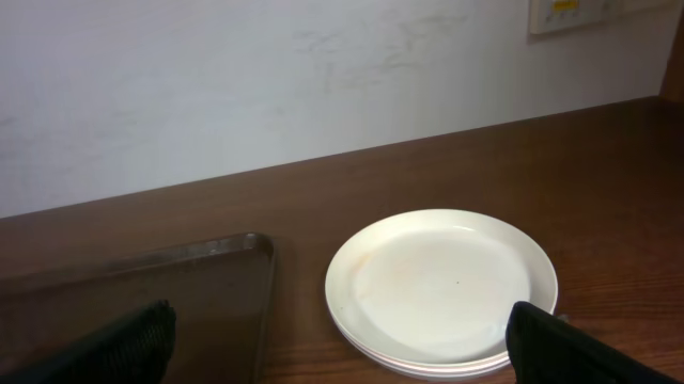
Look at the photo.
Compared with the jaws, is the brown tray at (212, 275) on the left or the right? left
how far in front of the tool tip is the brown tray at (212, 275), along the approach around 24.3 centimetres
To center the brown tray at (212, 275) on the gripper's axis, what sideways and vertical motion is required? left 14.5 centimetres, down 17.9 centimetres
